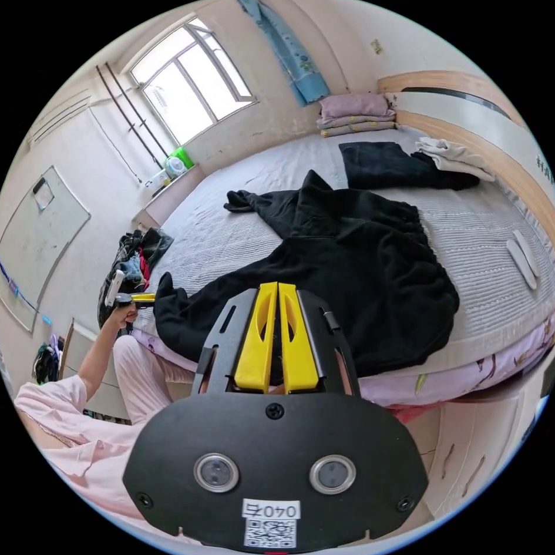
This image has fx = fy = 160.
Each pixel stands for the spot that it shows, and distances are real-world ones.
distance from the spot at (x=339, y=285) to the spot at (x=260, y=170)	1302 mm.
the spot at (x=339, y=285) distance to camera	329 mm.
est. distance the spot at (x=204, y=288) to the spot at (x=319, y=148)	1343 mm.
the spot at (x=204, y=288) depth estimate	504 mm.
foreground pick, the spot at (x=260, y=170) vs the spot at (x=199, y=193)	The spot at (x=260, y=170).
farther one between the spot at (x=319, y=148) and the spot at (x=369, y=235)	The spot at (x=319, y=148).
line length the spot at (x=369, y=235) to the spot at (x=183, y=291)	610 mm.
